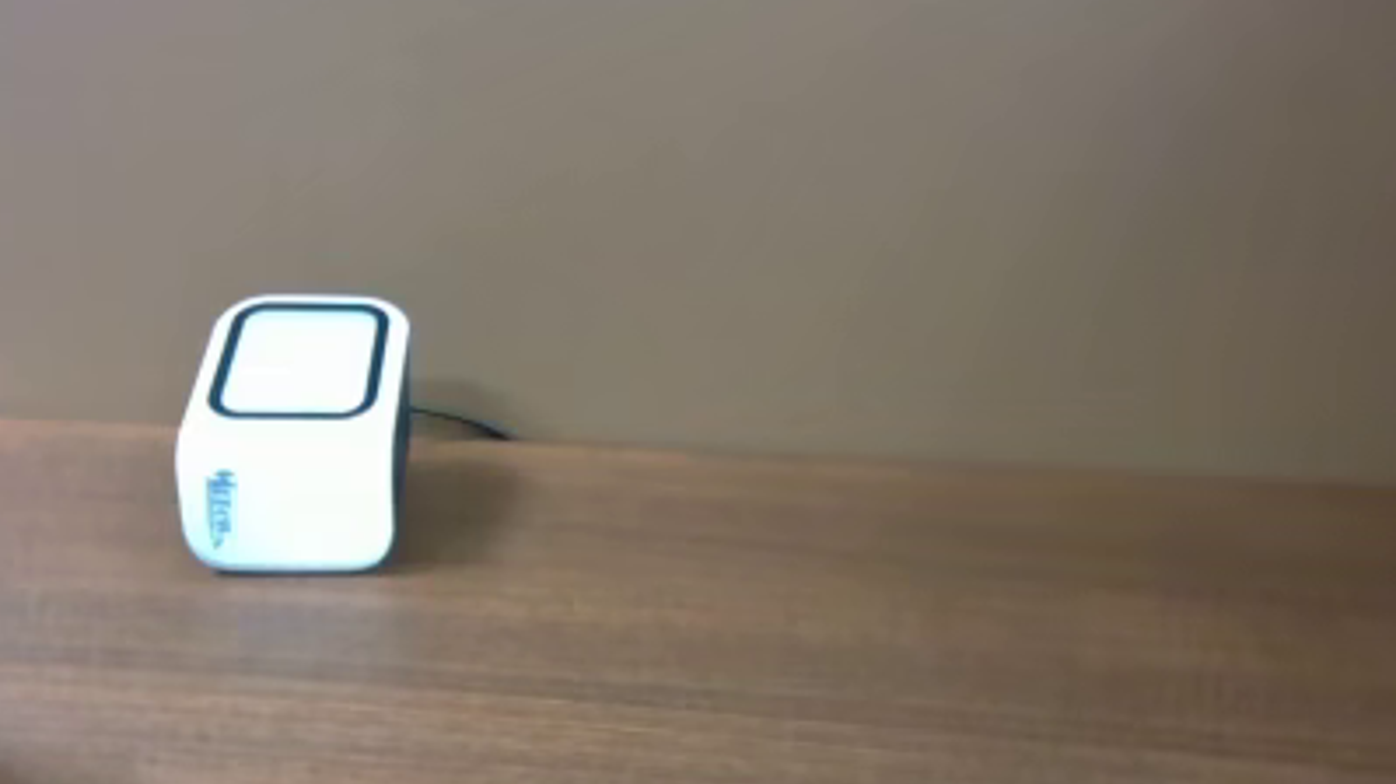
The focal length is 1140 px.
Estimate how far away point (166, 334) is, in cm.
61.5
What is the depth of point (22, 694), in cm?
41.0
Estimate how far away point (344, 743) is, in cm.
39.4
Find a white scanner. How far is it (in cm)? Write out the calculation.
Pixel: (292, 425)
Endpoints: (180, 428), (404, 437)
Apparent size = √((404 - 180)² + (437 - 428)²) = 224 px
Actual size ≈ 9.3 cm
Depth = focal length · actual size / apparent size = 1140 · 9.3 / 224 = 47.3 cm
